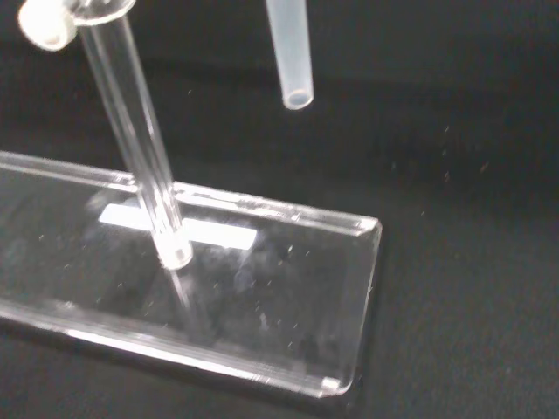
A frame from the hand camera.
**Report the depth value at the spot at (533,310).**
10.2 inches.

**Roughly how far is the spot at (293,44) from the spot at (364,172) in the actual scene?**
6.6 inches.

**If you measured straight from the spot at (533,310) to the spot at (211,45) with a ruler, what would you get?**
11.6 inches.

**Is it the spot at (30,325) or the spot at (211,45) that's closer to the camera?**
The spot at (30,325).

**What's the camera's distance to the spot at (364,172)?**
12.7 inches.

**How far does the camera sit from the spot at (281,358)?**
9.6 inches.

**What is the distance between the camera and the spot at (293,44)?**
6.5 inches.

